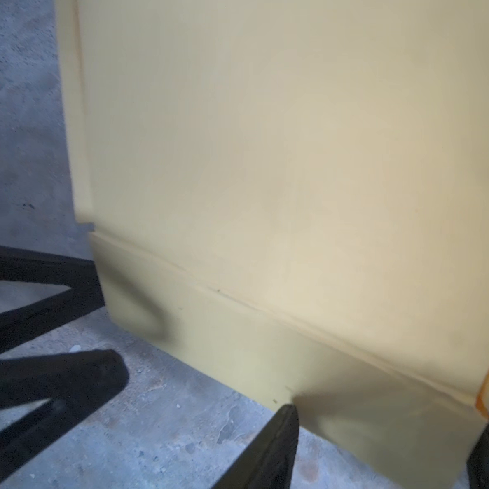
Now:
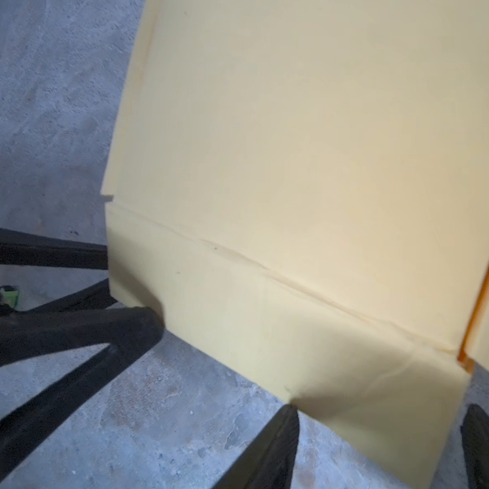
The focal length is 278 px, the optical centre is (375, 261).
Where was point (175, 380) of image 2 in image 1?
[158, 371]
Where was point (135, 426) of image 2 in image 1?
[109, 423]
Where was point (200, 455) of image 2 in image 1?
[189, 451]
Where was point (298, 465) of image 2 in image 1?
[300, 457]
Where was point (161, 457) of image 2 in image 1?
[141, 455]
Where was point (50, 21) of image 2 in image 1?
out of view
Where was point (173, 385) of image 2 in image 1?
[156, 377]
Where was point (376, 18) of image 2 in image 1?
out of view
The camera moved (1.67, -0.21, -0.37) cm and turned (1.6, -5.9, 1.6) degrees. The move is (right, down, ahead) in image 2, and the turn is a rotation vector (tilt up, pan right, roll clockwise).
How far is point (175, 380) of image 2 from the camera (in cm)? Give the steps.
Match in image 1: (158, 371)
Lens distortion: small, but non-square pixels can throw off triangulation
Estimated depth ≈ 15.1 cm
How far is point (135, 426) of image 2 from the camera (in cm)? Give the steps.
Match in image 1: (109, 423)
Lens distortion: small, but non-square pixels can throw off triangulation
Estimated depth ≈ 15.7 cm
